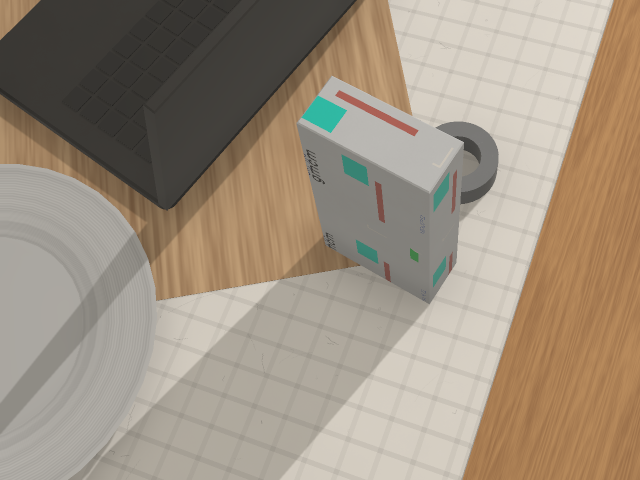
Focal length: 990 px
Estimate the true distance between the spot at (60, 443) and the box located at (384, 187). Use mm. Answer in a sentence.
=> Going straight from the spot at (60, 443) to the box located at (384, 187) covers 277 millimeters.
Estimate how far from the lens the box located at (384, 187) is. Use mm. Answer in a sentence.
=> From the viewpoint of this photo, the box located at (384, 187) is 541 millimeters away.
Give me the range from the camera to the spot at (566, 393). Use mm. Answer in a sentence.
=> In this image, the depth of the spot at (566, 393) is roughly 1301 millimeters.
